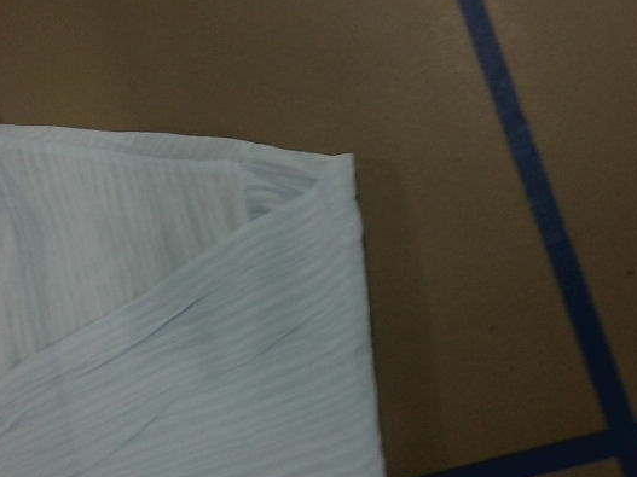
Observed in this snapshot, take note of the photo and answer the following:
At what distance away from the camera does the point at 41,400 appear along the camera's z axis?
271 mm

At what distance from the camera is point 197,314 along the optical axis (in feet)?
0.835

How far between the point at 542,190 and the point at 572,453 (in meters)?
0.102

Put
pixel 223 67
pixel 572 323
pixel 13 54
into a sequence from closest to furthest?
pixel 572 323 < pixel 223 67 < pixel 13 54

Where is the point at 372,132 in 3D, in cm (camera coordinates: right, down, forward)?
(2.4, -4.7, 24.6)

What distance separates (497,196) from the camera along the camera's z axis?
229mm

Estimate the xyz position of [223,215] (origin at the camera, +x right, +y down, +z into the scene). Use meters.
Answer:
(-0.044, -0.011, 0.258)

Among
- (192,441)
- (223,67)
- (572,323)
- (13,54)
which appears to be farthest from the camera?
(13,54)

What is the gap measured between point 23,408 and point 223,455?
10.7cm

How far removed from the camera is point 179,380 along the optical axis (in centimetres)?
25.2

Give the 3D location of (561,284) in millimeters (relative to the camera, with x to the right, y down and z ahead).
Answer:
(95, 18, 218)

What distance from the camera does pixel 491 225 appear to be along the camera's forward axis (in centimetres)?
22.8

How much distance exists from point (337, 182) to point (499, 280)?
0.078 m

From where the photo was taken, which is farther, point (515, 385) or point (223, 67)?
point (223, 67)

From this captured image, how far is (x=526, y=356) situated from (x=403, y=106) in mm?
116

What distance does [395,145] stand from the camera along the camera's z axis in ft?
0.797

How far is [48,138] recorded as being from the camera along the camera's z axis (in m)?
0.292

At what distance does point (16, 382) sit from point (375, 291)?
0.183 metres

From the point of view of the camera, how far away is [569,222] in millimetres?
220

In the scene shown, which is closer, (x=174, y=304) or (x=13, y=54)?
(x=174, y=304)

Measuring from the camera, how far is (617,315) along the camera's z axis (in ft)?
0.694

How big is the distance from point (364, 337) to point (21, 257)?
0.184 m

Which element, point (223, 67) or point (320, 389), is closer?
point (320, 389)
